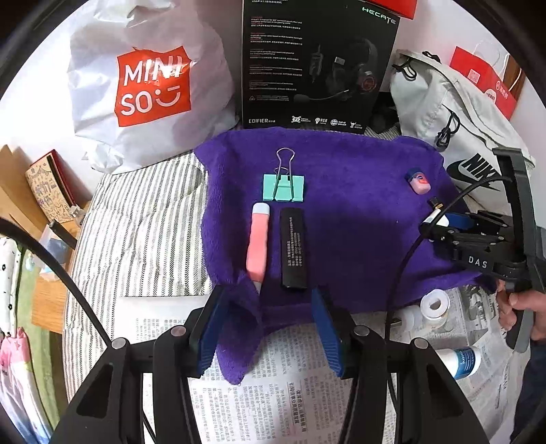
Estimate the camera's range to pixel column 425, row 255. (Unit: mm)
189mm.
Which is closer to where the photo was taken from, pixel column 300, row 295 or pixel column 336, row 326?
Pixel column 336, row 326.
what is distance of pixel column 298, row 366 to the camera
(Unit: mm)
140mm.
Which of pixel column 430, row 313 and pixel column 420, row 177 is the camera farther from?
Pixel column 420, row 177.
